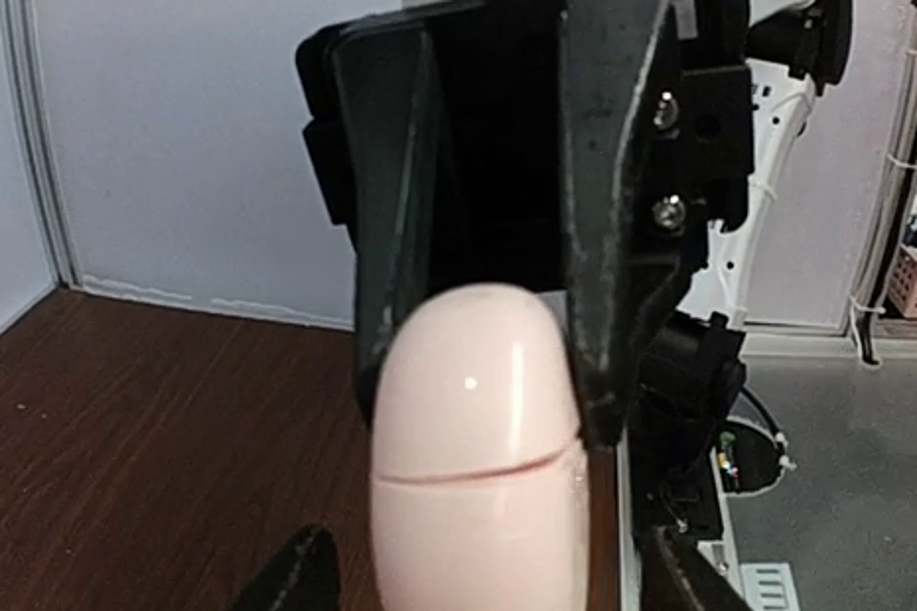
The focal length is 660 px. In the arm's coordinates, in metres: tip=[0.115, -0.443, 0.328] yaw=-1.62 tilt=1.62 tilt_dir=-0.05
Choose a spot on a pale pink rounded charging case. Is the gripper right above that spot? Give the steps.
Pale pink rounded charging case: pixel (480, 464)
Where the gripper would land: (489, 560)
Gap right in the image ≈ -0.001 m
Gap up in the image ≈ -0.024 m, after correcting for the viewing angle (in raw pixels, the point is above the landing spot)
Image right, in the arm's axes = (cos(yaw), sin(yaw)) = (cos(-1.62), sin(-1.62)) = (-0.049, -0.999)
Image up, in the arm's axes = (-sin(yaw), cos(yaw)) = (0.999, -0.049)
Move = gap right * image right + gap up * image up = -0.001 * (-0.049, -0.999) + (-0.024) * (0.999, -0.049) = (-0.024, 0.002) m
Target = tip + move = (0.115, -0.443) + (-0.024, 0.002) = (0.091, -0.441) m
Length of the move = sqrt((-0.024)^2 + 0.002^2) = 0.024 m
Lined up (within 0.02 m)? 0.024 >= 0.02, so no
